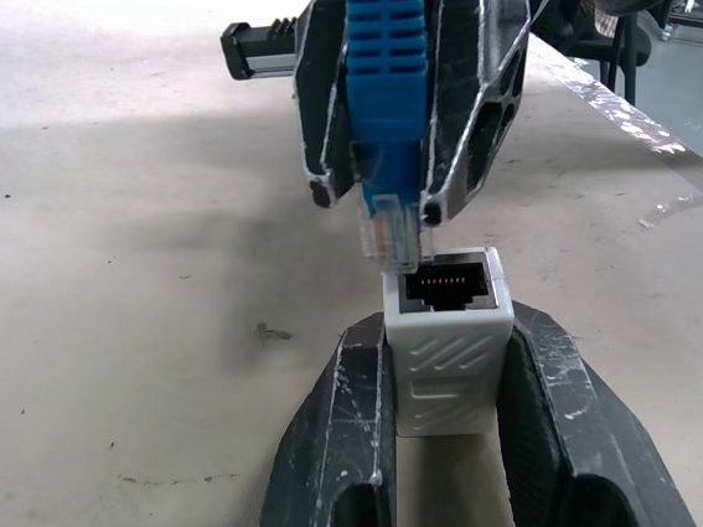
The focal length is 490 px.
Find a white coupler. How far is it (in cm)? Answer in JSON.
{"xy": [445, 358], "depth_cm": 8.0}
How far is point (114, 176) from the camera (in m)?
0.150
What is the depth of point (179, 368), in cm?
10.1
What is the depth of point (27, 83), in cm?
19.3
